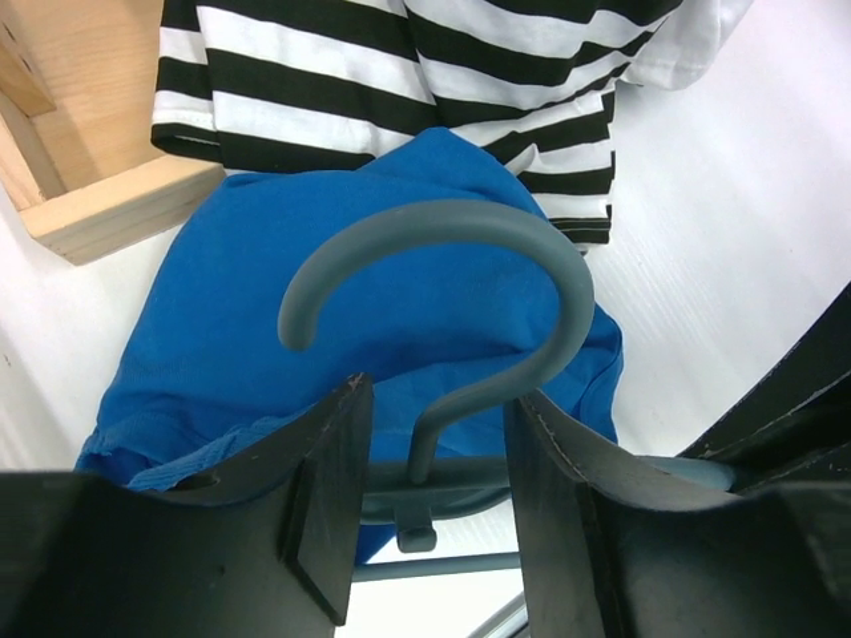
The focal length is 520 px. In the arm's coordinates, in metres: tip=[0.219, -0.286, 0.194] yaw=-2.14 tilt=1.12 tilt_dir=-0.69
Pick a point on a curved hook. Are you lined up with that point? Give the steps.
Curved hook: pixel (406, 226)
Where the gripper would land if it went straight down: (374, 418)
Error right in the picture ~ -0.020 m, after correcting for the viewing angle (in raw pixels, the point is right of the landing spot)
Error up in the picture ~ 0.018 m
Picture right, in the arm's axes = (cos(yaw), sin(yaw)) = (cos(-2.14), sin(-2.14)) = (-0.539, -0.842)
Picture up, in the arm's axes = (-sin(yaw), cos(yaw)) = (0.842, -0.539)
Move = error right * picture right + error up * picture up = -0.020 * (-0.539, -0.842) + 0.018 * (0.842, -0.539) = (0.026, 0.007) m
Target = tip + move = (0.219, -0.286) + (0.026, 0.007) = (0.245, -0.279) m
Length of the move = sqrt(0.026**2 + 0.007**2) = 0.027 m
Lined up (within 0.02 m)? 0.027 >= 0.02, so no
